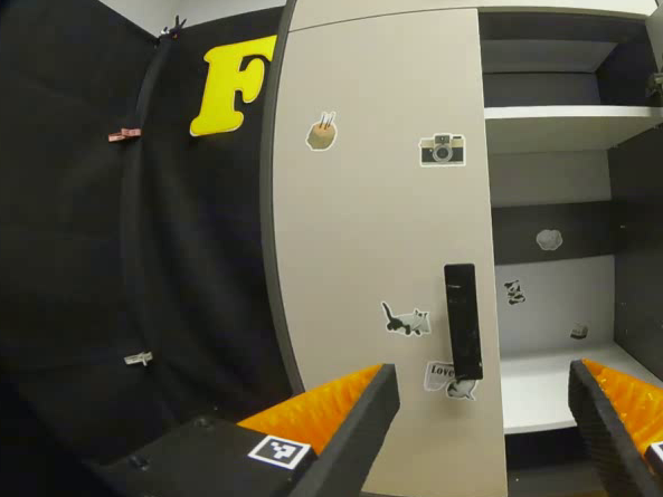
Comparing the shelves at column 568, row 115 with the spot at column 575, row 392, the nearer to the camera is the spot at column 575, row 392.
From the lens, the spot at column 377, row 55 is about 37 cm away.
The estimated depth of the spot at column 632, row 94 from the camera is 34 cm.
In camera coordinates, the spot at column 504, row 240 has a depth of 62 cm.
